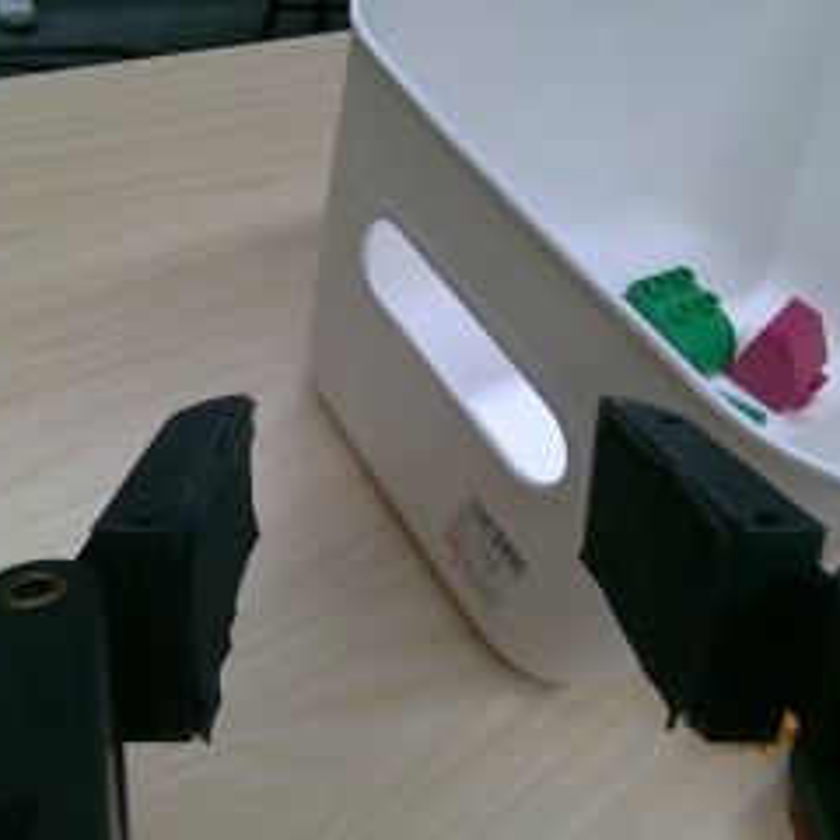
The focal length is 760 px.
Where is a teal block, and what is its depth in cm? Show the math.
Pixel: (666, 299)
Edges: (649, 277), (731, 358)
Span in pixels = sqrt((731 - 649)**2 + (358 - 277)**2) = 115 px
True span ~ 5.0 cm
Depth = focal length * true span / span in pixels = 760 * 5.0 / 115 = 33.0 cm
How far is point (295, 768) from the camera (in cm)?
22.5
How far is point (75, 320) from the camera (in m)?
0.303
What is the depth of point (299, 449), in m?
0.287
